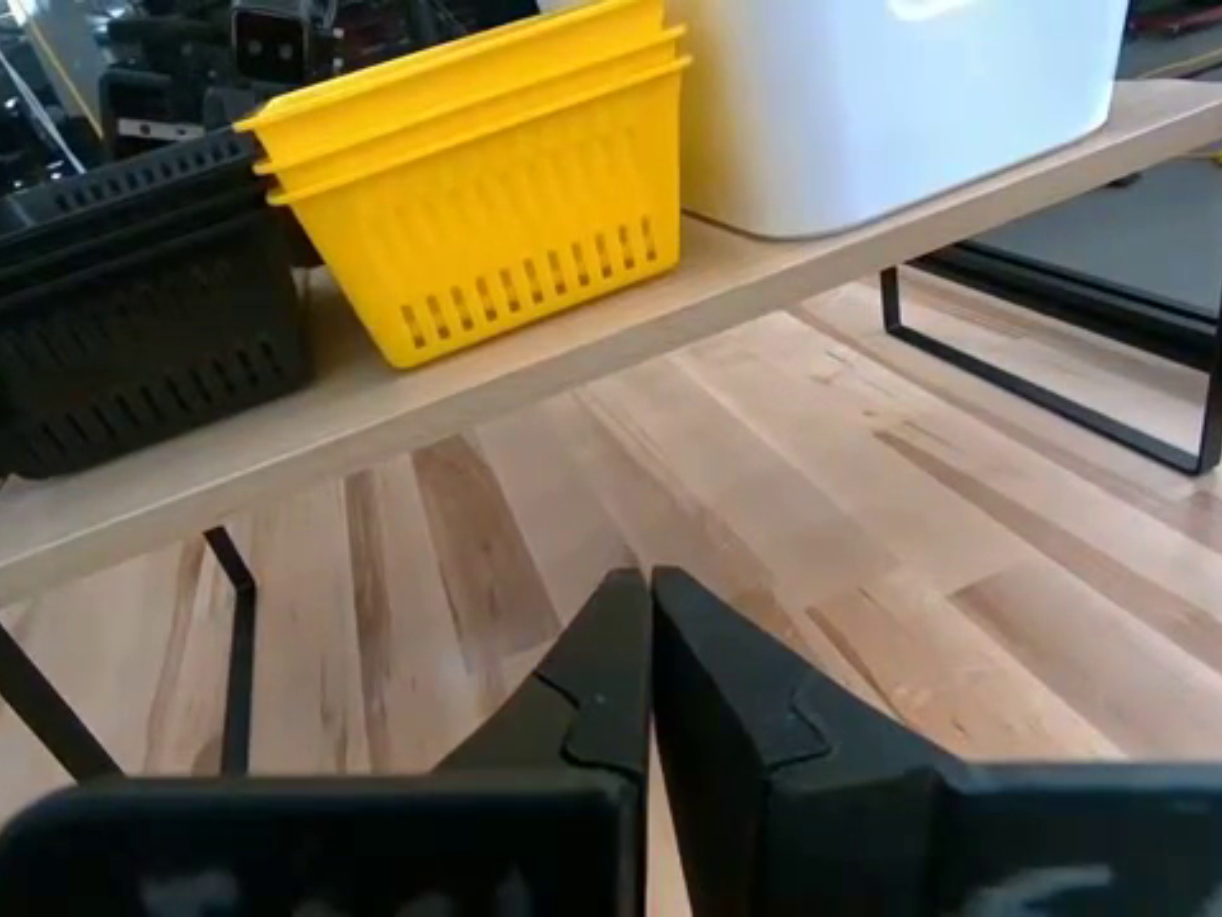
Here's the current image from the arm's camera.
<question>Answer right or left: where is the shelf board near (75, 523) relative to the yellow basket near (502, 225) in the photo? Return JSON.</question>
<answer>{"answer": "left"}</answer>
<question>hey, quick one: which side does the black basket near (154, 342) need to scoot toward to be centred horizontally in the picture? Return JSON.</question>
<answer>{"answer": "right"}</answer>
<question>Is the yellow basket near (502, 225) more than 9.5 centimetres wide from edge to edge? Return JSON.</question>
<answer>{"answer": false}</answer>
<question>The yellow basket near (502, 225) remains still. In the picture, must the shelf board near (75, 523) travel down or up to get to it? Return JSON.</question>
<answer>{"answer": "up"}</answer>
